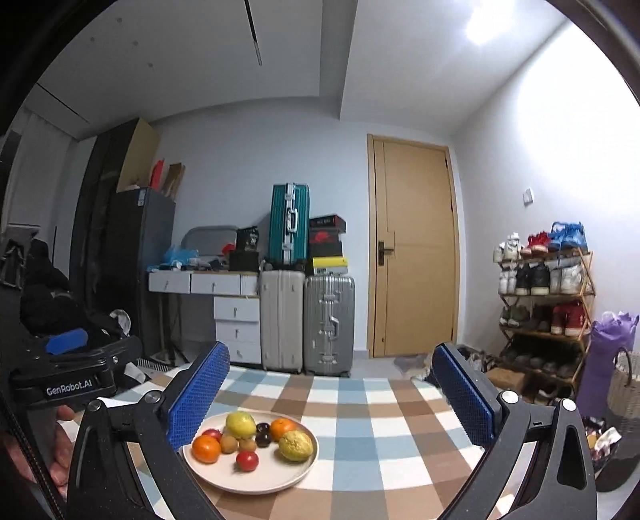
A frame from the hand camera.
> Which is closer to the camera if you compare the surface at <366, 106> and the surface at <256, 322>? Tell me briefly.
The surface at <256, 322> is the nearer one.
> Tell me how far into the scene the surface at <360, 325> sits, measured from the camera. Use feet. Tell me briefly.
It's about 7.2 feet away.
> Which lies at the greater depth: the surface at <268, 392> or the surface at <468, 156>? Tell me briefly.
The surface at <468, 156>.
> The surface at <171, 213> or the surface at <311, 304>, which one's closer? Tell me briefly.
The surface at <311, 304> is nearer.
